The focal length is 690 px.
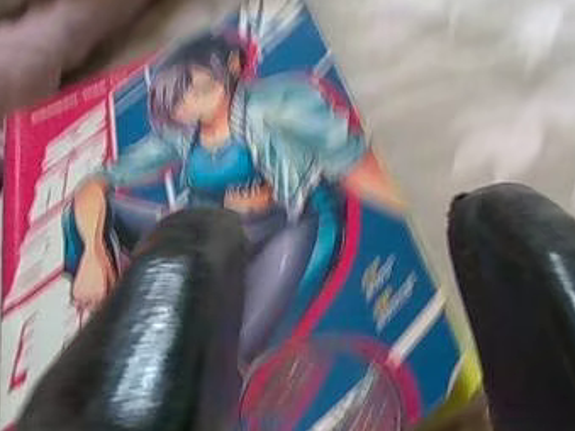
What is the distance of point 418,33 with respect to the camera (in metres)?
0.251

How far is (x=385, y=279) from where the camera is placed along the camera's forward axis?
18.5 cm

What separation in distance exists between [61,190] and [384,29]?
0.135m

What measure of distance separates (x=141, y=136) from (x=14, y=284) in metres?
0.070

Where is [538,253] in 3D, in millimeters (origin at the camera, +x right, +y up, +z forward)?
(27, -4, 72)

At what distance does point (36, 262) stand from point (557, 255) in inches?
8.30

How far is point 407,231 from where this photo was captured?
192mm

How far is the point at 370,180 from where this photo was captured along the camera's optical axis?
8.22 inches

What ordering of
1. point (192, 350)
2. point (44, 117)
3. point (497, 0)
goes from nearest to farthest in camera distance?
point (192, 350)
point (497, 0)
point (44, 117)

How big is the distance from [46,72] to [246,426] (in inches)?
8.58

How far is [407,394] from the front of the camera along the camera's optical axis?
0.165 m

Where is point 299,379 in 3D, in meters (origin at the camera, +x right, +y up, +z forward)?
(0.003, -0.043, 0.179)

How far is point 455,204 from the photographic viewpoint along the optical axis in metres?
0.109

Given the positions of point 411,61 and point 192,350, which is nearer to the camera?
point 192,350

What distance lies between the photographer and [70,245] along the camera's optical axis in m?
0.244

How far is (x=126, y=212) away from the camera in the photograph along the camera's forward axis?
24.3cm

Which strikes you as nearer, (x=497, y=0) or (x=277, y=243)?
(x=277, y=243)

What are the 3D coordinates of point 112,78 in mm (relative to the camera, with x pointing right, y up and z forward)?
(-73, 57, 295)

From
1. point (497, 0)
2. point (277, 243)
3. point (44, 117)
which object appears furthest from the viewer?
point (44, 117)

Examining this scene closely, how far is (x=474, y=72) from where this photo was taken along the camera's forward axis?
230mm

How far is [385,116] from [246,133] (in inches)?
1.95

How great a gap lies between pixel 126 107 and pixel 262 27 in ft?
0.206

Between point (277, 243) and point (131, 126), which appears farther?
point (131, 126)
